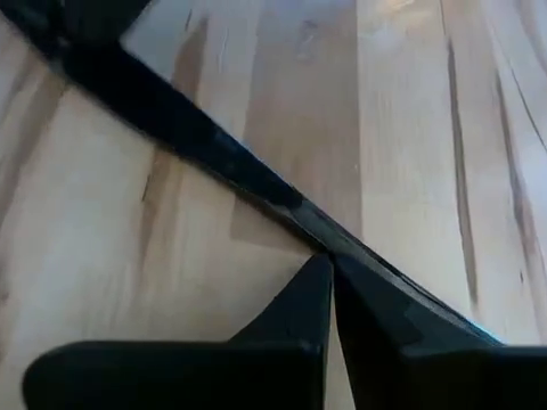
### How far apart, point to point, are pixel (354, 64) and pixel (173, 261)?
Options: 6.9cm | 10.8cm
10.8cm

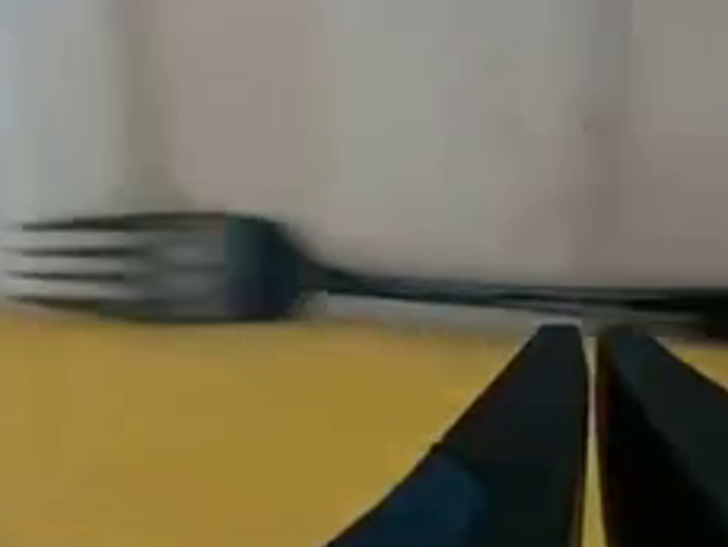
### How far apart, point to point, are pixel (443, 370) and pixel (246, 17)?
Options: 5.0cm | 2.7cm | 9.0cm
9.0cm

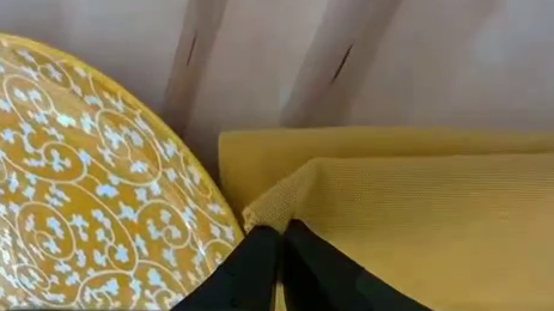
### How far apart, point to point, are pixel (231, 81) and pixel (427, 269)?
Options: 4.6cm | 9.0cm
9.0cm

